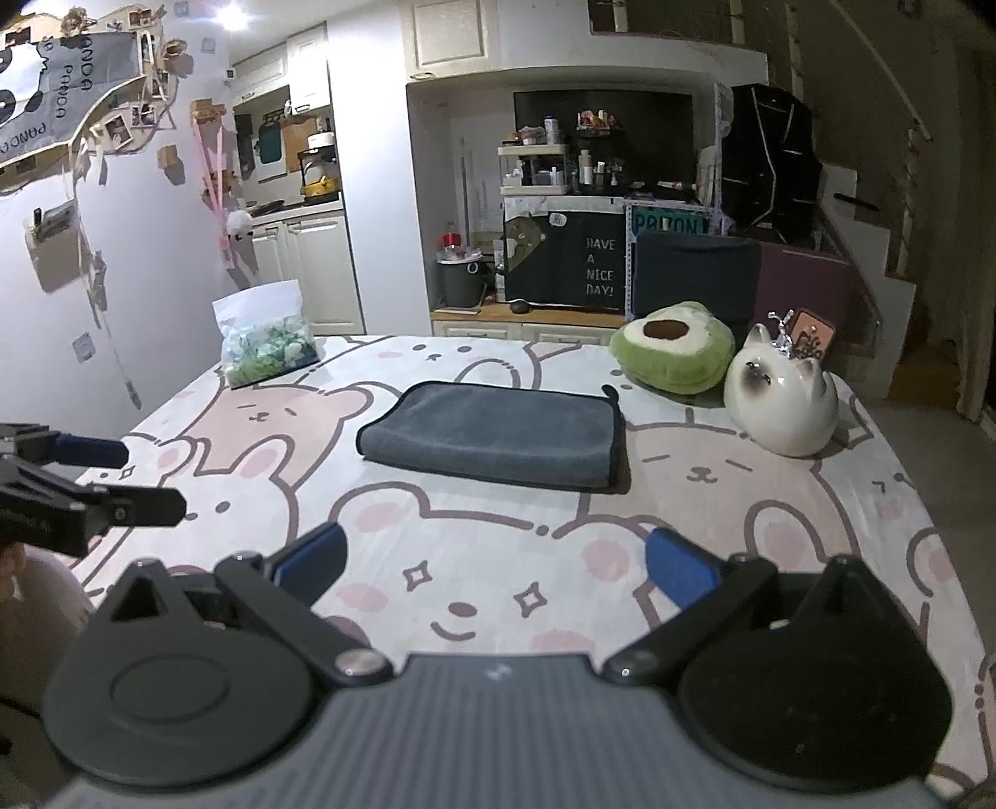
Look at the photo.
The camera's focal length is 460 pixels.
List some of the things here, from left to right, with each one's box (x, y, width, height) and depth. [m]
1. wooden cutting board: [282, 118, 35, 54]; 2.435 m
2. gray folded towel: [357, 381, 267, 109]; 0.533 m
3. black trash can: [438, 253, 48, 56]; 2.387 m
4. black letter board: [505, 212, 121, 101]; 2.185 m
5. green avocado plush: [609, 302, 126, 93]; 0.573 m
6. white ceramic cat: [724, 324, 114, 133]; 0.466 m

